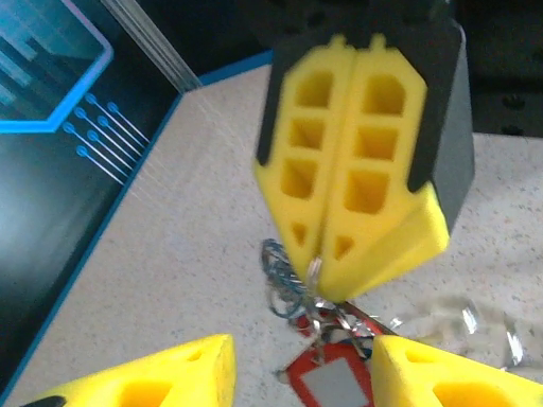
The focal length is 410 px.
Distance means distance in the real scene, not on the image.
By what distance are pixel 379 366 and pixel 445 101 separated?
0.060 m

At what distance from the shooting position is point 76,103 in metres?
0.725

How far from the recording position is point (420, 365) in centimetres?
7.3

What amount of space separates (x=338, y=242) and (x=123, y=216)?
2.104ft

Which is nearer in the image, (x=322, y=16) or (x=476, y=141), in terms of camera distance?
(x=322, y=16)

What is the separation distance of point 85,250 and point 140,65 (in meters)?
0.384

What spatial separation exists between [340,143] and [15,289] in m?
0.660

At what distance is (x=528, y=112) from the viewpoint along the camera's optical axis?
0.124 m

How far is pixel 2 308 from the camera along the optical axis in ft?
1.971

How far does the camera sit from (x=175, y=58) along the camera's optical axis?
2.853ft

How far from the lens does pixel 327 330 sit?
11.1 cm

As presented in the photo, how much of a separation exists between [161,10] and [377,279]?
0.831 metres

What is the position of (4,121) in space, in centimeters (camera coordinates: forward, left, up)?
(63.2, 39.5, 12.2)

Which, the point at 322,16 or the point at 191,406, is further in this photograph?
the point at 322,16

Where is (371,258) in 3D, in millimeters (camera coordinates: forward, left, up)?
(99, -24, -13)

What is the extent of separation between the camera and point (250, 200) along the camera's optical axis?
0.532m

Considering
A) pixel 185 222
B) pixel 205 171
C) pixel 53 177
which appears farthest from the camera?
pixel 53 177

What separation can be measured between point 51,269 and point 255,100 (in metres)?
0.420

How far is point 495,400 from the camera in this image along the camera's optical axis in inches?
2.57

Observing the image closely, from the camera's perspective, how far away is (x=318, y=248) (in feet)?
0.345

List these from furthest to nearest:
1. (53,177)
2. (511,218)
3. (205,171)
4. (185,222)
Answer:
(53,177)
(205,171)
(185,222)
(511,218)

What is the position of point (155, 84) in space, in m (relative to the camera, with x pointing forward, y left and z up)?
(0.865, 0.238, 0.246)
